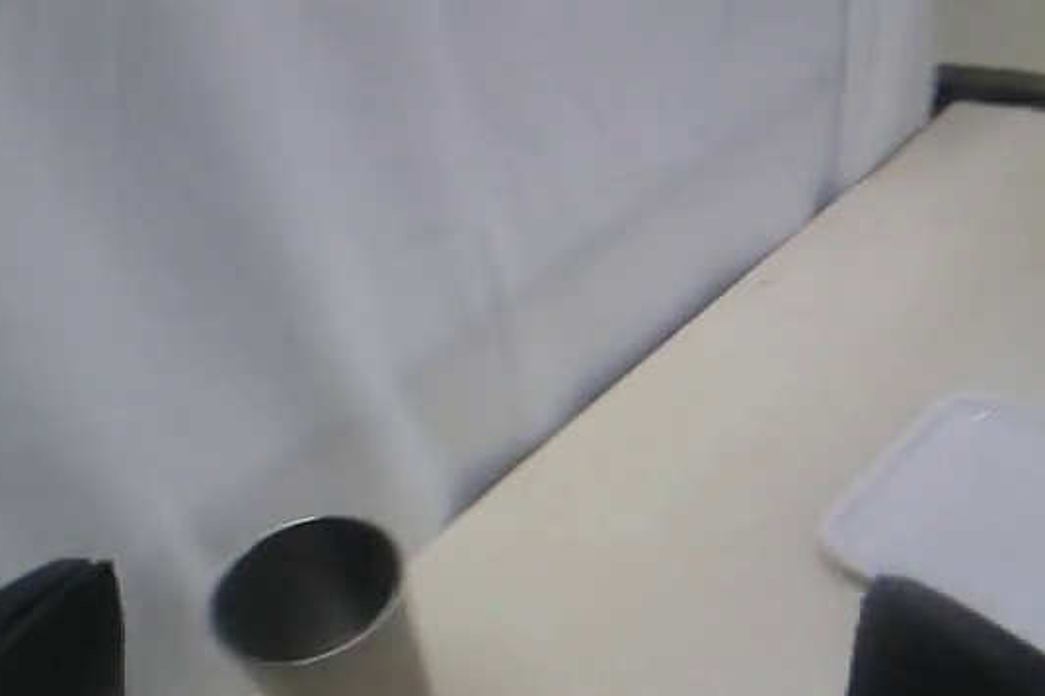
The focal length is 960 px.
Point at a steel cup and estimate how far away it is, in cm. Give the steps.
Position in the image: (336, 661)
Endpoints: (263, 693), (420, 655)
Size in the image = √((420 − 263)² + (693 − 655)²) = 162 px
Actual size ≈ 6.9 cm
Depth = focal length × actual size / size in the image = 960 × 6.9 / 162 = 40.9 cm
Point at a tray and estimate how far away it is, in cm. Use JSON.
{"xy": [987, 486], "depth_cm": 59.0}
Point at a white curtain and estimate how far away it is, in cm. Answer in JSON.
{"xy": [365, 236], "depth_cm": 53.1}
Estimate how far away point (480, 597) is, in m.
0.593
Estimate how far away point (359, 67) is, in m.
0.493
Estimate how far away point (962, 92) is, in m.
1.136
